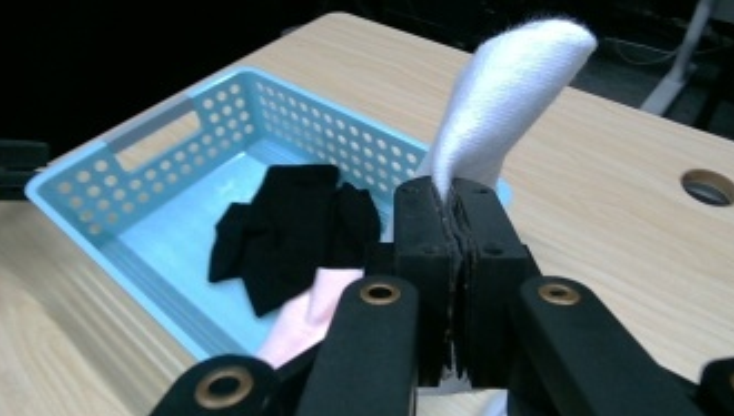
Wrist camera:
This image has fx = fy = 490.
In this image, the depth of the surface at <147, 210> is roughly 445mm.
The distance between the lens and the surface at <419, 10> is 1597mm.
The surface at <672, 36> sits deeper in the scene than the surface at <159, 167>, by 1277mm.
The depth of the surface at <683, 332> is 330mm.
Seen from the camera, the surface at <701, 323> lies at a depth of 333mm.
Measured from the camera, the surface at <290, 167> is 447mm away.
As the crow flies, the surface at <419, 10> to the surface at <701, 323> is 1473mm.
